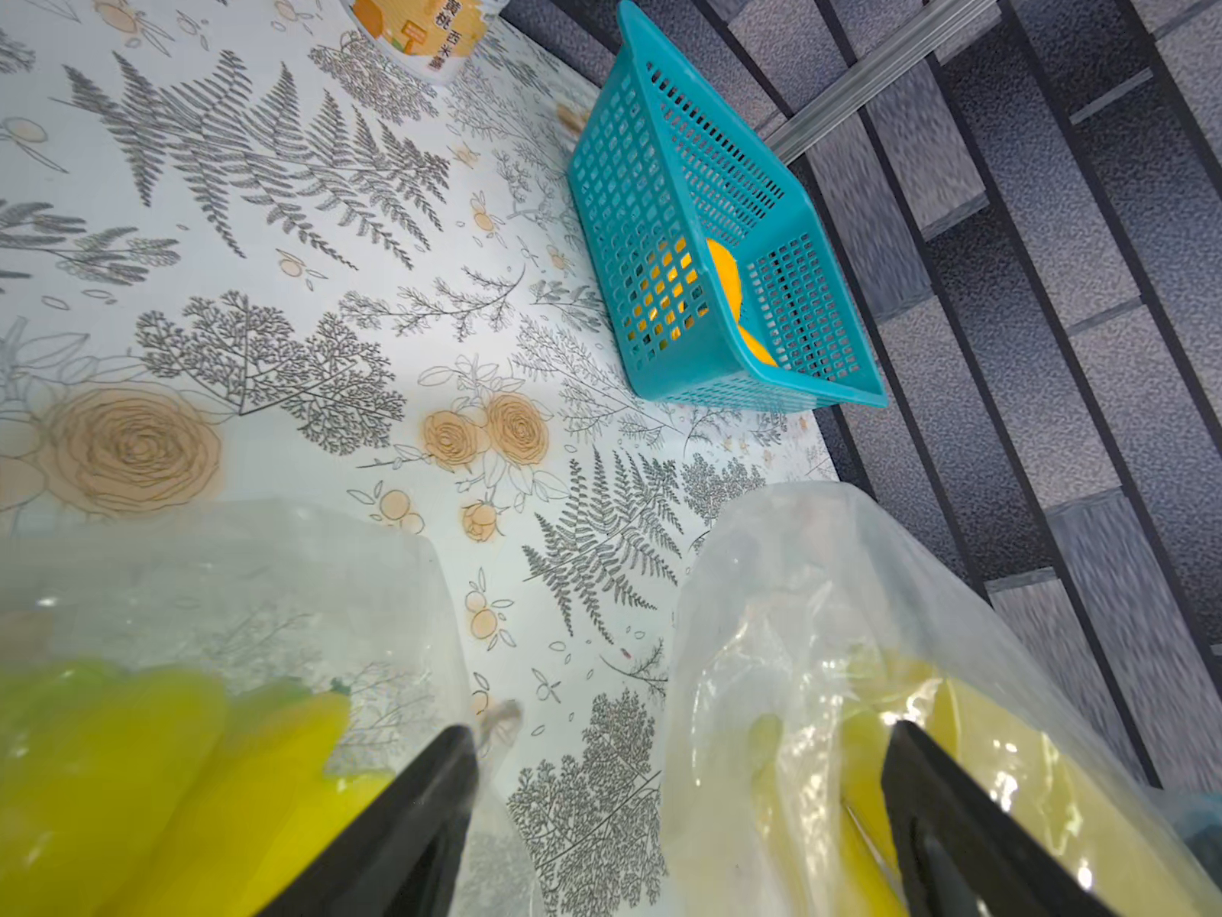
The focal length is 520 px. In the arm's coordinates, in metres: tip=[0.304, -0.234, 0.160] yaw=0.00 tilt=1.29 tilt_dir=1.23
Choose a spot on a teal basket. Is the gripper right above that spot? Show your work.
Teal basket: pixel (670, 199)
Where the gripper would land: (349, 809)
Offset right in the picture ≈ 0.032 m
Offset up in the picture ≈ 0.276 m
Picture right, in the arm's axes = (cos(yaw), sin(yaw)) = (cos(0.00), sin(0.00)) = (1.000, 0.000)
Picture up, in the arm's axes = (-sin(yaw), cos(yaw)) = (0.000, 1.000)
Move = offset right · picture right + offset up · picture up = 0.032 · (1.000, 0.000) + 0.276 · (0.000, 1.000) = (0.032, 0.276) m
Target = tip + move = (0.304, -0.234) + (0.032, 0.276) = (0.336, 0.042) m
Distance to move = √(0.032² + 0.276²) = 0.278 m
Lined up (within 0.02 m)? 0.278 ≥ 0.02, so no
